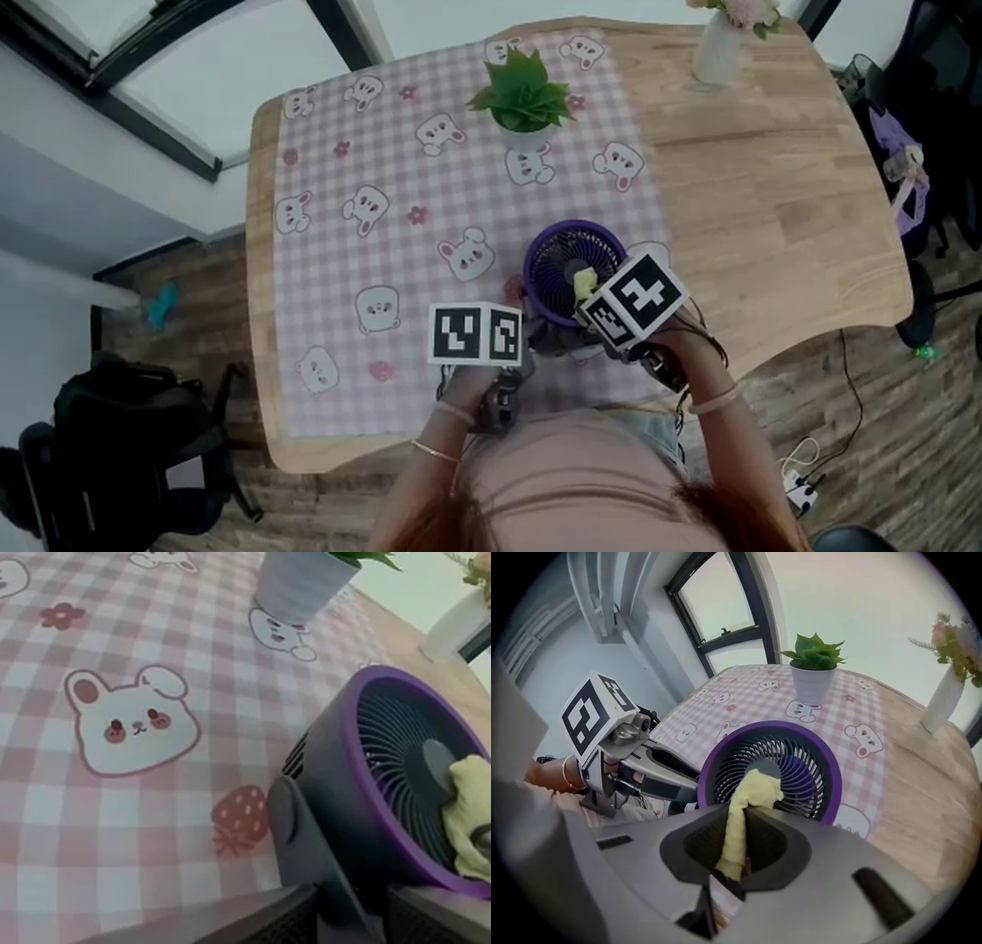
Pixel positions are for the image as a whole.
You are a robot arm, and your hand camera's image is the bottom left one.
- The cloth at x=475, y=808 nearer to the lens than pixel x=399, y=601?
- Yes
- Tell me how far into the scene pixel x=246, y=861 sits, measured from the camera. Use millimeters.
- Approximately 146 mm
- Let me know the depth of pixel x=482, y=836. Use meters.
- Approximately 0.084 m
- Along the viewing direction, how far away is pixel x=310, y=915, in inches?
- Approximately 3.8 in
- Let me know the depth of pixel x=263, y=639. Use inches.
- Approximately 10.5 in
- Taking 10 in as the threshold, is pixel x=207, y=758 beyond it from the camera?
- No
